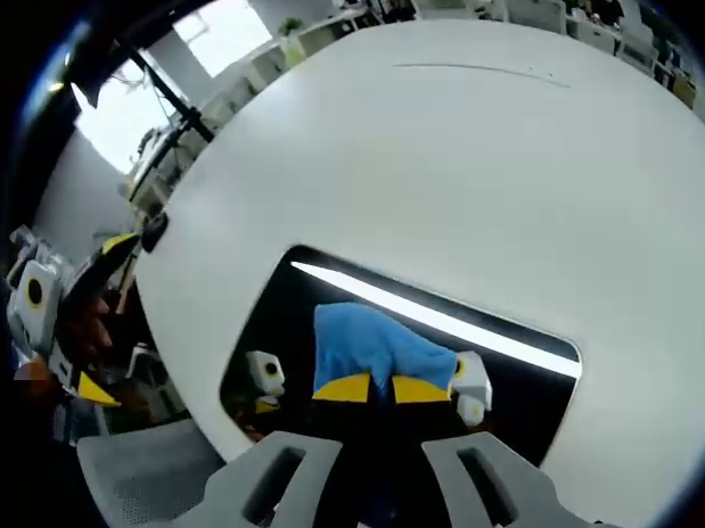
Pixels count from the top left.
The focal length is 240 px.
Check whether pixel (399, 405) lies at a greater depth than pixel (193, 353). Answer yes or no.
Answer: no
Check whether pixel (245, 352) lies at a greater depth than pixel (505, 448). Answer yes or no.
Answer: yes
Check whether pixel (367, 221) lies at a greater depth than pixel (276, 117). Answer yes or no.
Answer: no
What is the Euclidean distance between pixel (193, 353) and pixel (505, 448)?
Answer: 0.272 m
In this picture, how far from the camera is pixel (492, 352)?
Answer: 0.108 m
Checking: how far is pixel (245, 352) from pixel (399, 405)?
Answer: 0.142 m
